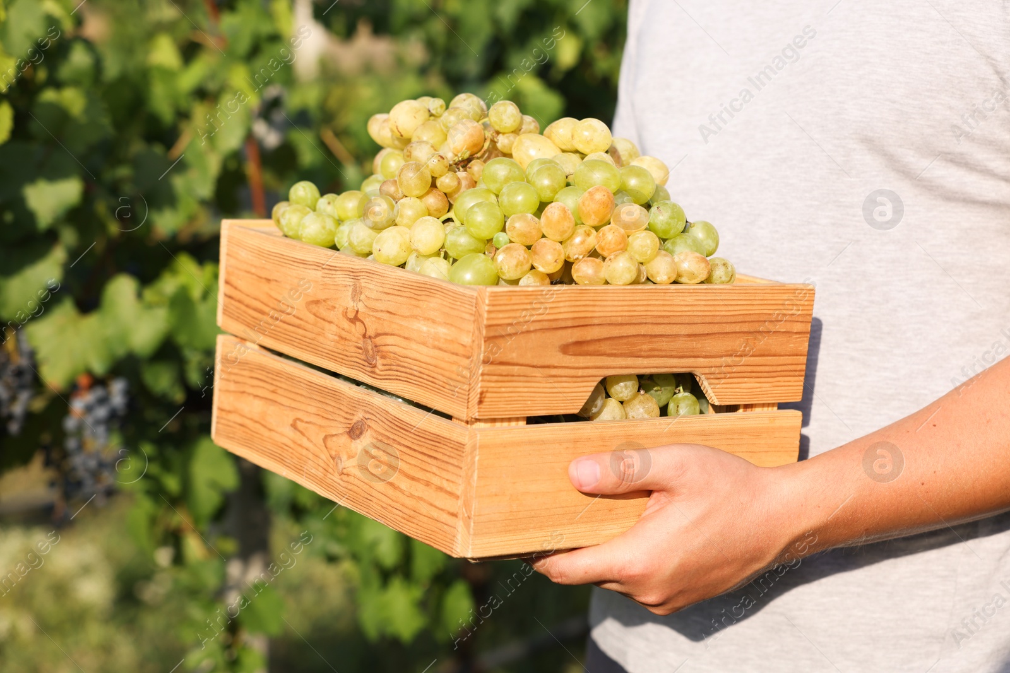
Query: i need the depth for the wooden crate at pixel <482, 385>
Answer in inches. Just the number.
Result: 28
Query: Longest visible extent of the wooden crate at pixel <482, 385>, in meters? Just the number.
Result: 0.35
